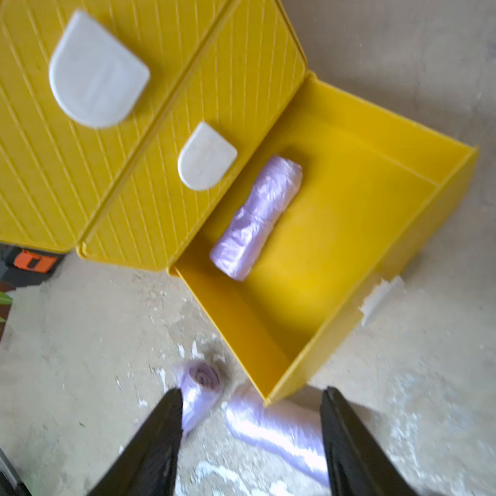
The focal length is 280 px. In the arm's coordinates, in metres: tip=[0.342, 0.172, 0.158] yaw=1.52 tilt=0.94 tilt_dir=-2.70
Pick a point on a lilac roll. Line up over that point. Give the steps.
Lilac roll: pixel (238, 247)
Where the gripper would land: (359, 372)
Offset right in the picture: about -0.083 m
Offset up in the picture: about 0.095 m
Picture right, in the arm's axes = (cos(yaw), sin(yaw)) = (cos(1.52), sin(1.52)) = (0.051, 0.999)
Picture up, in the arm's axes = (-sin(yaw), cos(yaw)) = (-0.999, 0.051)
Move = offset right * picture right + offset up * picture up = -0.083 * (0.051, 0.999) + 0.095 * (-0.999, 0.051) = (-0.099, -0.078) m
Goal = tip + move = (0.342, 0.172) + (-0.099, -0.078) = (0.243, 0.094) m
Distance to move = sqrt((-0.099)^2 + (-0.078)^2) = 0.126 m
Lined up already (within 0.02 m)? 0.126 >= 0.02, so no
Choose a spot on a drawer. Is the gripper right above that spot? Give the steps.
Drawer: pixel (387, 174)
Where the gripper would land: (359, 372)
Offset right in the picture: about 0.040 m
Offset up in the picture: about 0.142 m
Picture right, in the arm's axes = (cos(yaw), sin(yaw)) = (cos(1.52), sin(1.52)) = (0.051, 0.999)
Picture up, in the arm's axes = (-sin(yaw), cos(yaw)) = (-0.999, 0.051)
Move = offset right * picture right + offset up * picture up = 0.040 * (0.051, 0.999) + 0.142 * (-0.999, 0.051) = (-0.140, 0.047) m
Goal = tip + move = (0.342, 0.172) + (-0.140, 0.047) = (0.202, 0.219) m
Distance to move = sqrt((-0.140)^2 + 0.047^2) = 0.148 m
Lined up (within 0.02 m)? 0.148 >= 0.02, so no
